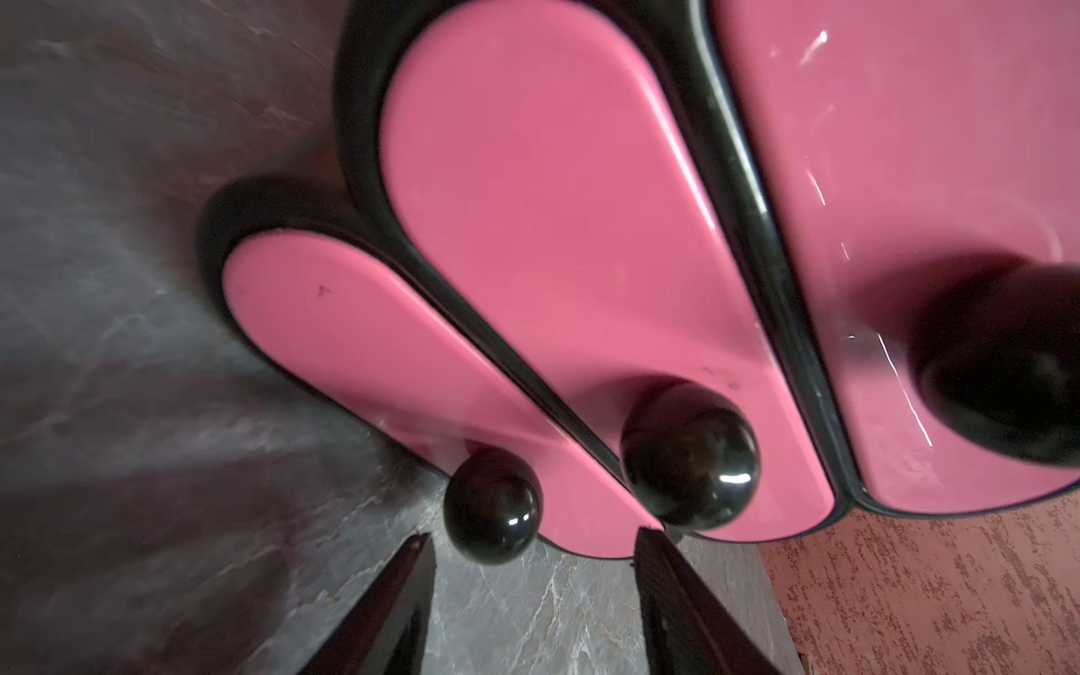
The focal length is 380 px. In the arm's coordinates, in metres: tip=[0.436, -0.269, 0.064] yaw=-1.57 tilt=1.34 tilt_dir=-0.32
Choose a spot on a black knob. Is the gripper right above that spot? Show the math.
Black knob: pixel (493, 502)
Where the gripper would land: (536, 549)
Error right in the picture ≈ -0.003 m
Error up in the picture ≈ 0.012 m
Picture right, in the arm's axes = (cos(yaw), sin(yaw)) = (cos(-1.57), sin(-1.57)) = (0.001, -1.000)
Picture up, in the arm's axes = (-sin(yaw), cos(yaw)) = (1.000, 0.001)
Move = error right × picture right + error up × picture up = -0.003 × (0.001, -1.000) + 0.012 × (1.000, 0.001) = (0.012, 0.003) m
Target = tip + move = (0.436, -0.269) + (0.012, 0.003) = (0.448, -0.266) m
Distance to move = √(0.012² + 0.003²) = 0.012 m
Lined up (within 0.02 m)? 0.012 < 0.02, so yes
